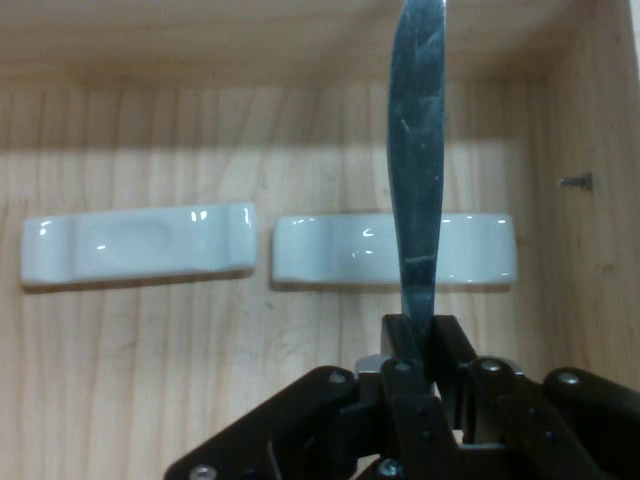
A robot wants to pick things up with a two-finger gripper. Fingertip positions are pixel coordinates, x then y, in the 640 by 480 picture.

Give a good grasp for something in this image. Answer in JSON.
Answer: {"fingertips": [[143, 192], [143, 302]]}

